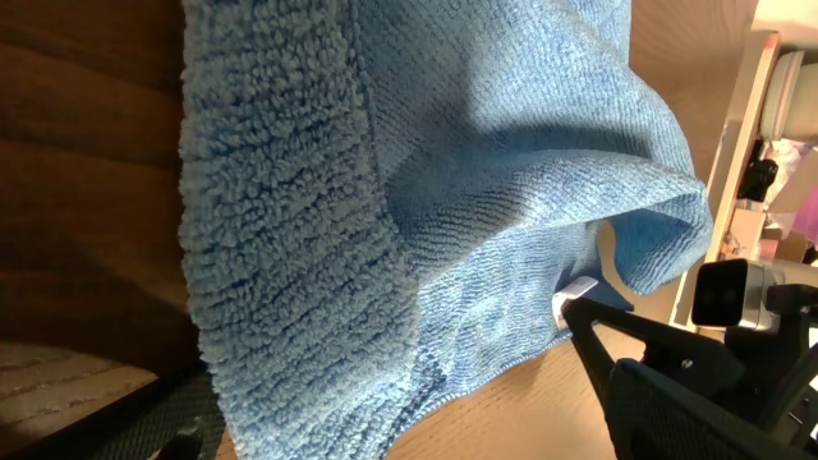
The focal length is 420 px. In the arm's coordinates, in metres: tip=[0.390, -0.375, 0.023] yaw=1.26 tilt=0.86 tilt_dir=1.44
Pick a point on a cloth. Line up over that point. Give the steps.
Cloth: pixel (424, 136)
Where the gripper would land: (369, 356)
Error right in the picture: about 0.039 m
Error up in the picture: about 0.049 m
Picture right, in the arm's axes = (cos(yaw), sin(yaw)) = (cos(1.26), sin(1.26)) = (0.306, 0.952)
Picture up, in the arm's axes = (-sin(yaw), cos(yaw)) = (-0.952, 0.306)
Move = error right * picture right + error up * picture up = 0.039 * (0.306, 0.952) + 0.049 * (-0.952, 0.306) = (-0.035, 0.052) m
Target = tip + move = (0.390, -0.375) + (-0.035, 0.052) = (0.355, -0.323) m
Length of the move = sqrt((-0.035)^2 + 0.052^2) = 0.063 m
Lined up before the move (within 0.02 m)? 0.063 >= 0.02, so no
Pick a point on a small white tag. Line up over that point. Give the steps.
Small white tag: pixel (583, 283)
Where the gripper would land: (369, 356)
Error right in the picture: about 0.178 m
Error up in the picture: about -0.045 m (as if seen from straight overhead; perspective puts the point's pixel above the landing spot)
Picture right, in the arm's axes = (cos(yaw), sin(yaw)) = (cos(1.26), sin(1.26)) = (0.306, 0.952)
Picture up, in the arm's axes = (-sin(yaw), cos(yaw)) = (-0.952, 0.306)
Move = error right * picture right + error up * picture up = 0.178 * (0.306, 0.952) + (-0.045) * (-0.952, 0.306) = (0.097, 0.156) m
Target = tip + move = (0.390, -0.375) + (0.097, 0.156) = (0.487, -0.219) m
Length of the move = sqrt(0.097^2 + 0.156^2) = 0.184 m
Lined up before the move (within 0.02 m)? 0.184 >= 0.02, so no
